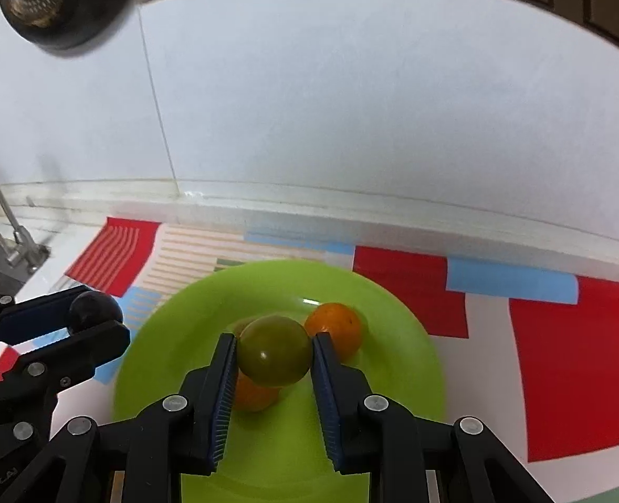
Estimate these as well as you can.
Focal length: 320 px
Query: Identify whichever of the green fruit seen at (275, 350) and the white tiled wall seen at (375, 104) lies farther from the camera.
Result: The white tiled wall is farther.
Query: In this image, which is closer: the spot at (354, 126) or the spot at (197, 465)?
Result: The spot at (197, 465) is nearer the lens.
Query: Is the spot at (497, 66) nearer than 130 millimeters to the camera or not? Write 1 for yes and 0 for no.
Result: 0
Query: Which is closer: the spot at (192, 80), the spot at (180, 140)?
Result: The spot at (192, 80), I think.
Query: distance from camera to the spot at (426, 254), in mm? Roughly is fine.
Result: About 281 millimeters.
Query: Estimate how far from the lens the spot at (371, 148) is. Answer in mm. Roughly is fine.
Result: Looks like 251 millimeters.
